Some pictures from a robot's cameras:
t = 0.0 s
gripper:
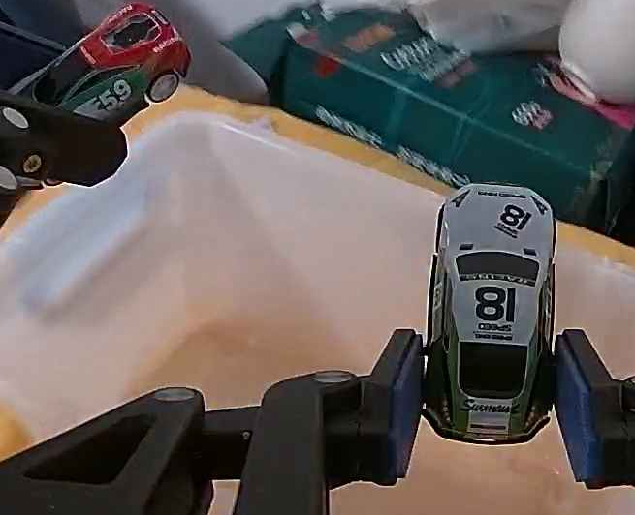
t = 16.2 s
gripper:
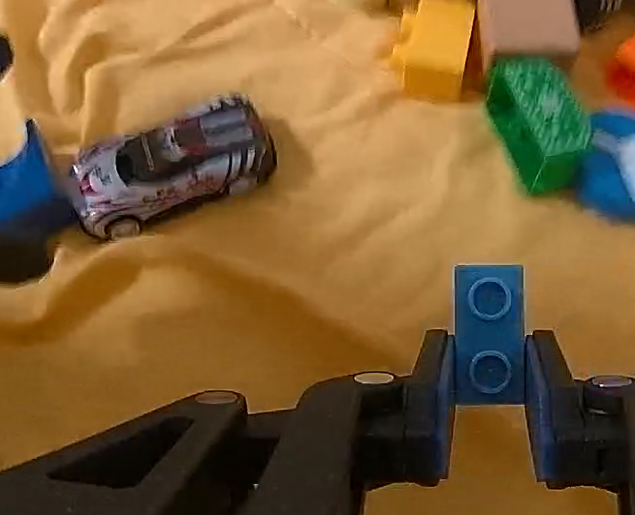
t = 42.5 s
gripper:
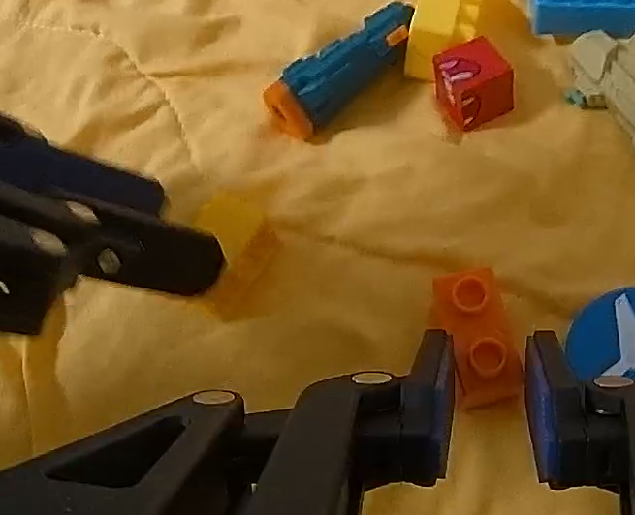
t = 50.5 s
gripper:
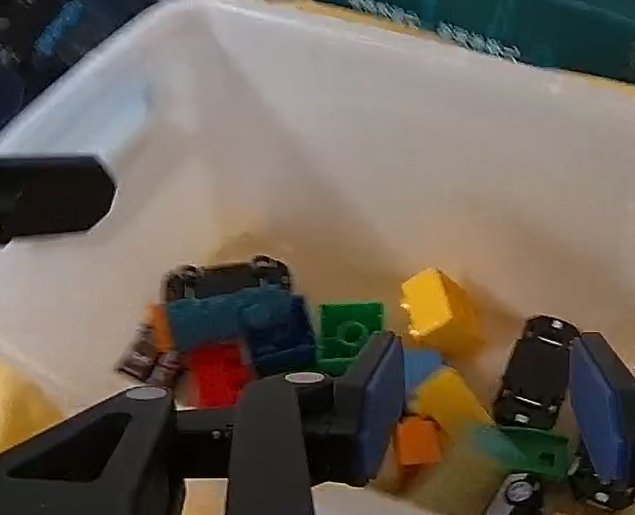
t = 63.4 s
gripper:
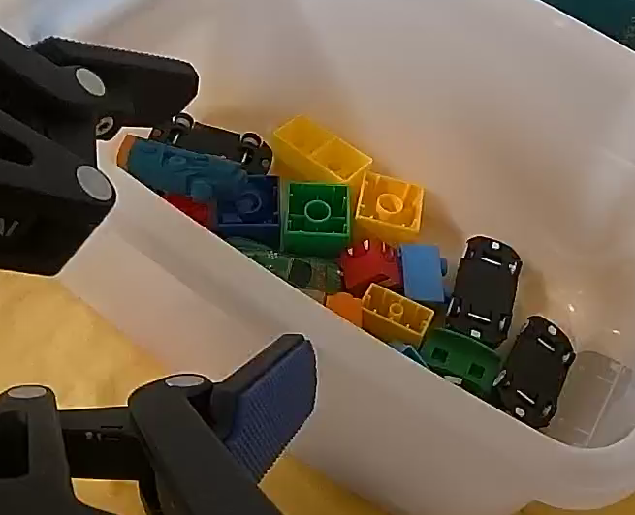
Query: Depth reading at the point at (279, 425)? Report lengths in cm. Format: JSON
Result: {"answer_cm": 11.6}
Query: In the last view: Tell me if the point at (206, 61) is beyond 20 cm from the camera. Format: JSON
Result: {"answer": true}
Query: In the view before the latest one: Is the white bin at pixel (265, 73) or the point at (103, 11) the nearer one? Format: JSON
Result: {"answer": "white bin at pixel (265, 73)"}
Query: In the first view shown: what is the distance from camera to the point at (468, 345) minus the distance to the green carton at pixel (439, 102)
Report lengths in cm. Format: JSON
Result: {"answer_cm": -34.1}
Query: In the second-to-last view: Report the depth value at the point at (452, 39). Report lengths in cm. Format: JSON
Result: {"answer_cm": 44.7}
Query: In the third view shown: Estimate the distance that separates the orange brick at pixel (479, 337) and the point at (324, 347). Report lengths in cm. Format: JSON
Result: {"answer_cm": 5.7}
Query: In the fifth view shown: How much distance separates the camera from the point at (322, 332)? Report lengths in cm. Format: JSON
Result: {"answer_cm": 17.7}
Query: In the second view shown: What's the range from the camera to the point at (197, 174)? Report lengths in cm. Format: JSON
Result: {"answer_cm": 20.7}
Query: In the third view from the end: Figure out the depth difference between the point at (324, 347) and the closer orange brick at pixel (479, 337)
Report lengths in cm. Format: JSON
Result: {"answer_cm": 4.6}
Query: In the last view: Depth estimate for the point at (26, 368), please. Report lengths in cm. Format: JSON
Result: {"answer_cm": 30.2}
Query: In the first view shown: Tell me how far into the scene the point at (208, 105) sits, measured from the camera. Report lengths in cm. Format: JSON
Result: {"answer_cm": 52.0}
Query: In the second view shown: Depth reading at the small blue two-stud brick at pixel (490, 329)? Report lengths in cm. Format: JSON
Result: {"answer_cm": 13.2}
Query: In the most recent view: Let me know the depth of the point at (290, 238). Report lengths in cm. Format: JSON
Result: {"answer_cm": 33.3}
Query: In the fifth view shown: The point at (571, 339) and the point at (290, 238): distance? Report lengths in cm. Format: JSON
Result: {"answer_cm": 14.3}
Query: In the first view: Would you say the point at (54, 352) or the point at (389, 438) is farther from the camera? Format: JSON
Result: {"answer": "point at (54, 352)"}
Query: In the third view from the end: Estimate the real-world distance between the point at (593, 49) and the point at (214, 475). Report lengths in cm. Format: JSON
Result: {"answer_cm": 19.7}
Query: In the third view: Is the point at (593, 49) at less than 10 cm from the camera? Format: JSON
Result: {"answer": false}
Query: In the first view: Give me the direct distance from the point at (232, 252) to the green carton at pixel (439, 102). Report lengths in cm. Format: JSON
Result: {"answer_cm": 18.8}
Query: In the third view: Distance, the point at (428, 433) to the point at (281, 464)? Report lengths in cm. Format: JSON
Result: {"answer_cm": 2.3}
